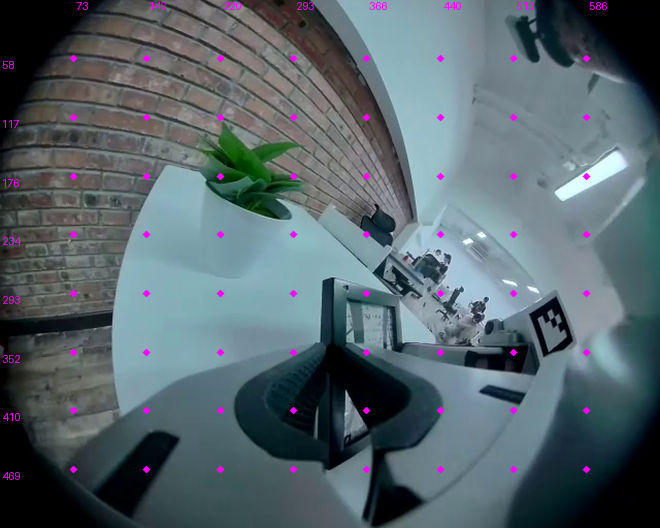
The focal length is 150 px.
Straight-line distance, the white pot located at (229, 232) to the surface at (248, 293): eight centimetres.
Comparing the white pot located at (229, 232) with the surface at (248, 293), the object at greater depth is the surface at (248, 293).
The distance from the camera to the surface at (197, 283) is fourteen centimetres.
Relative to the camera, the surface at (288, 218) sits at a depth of twenty centimetres.
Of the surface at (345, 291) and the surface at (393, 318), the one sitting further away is the surface at (393, 318).
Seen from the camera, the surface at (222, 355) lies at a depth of eleven centimetres.
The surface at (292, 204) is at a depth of seventy-one centimetres.
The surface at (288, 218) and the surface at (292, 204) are fifty-eight centimetres apart.
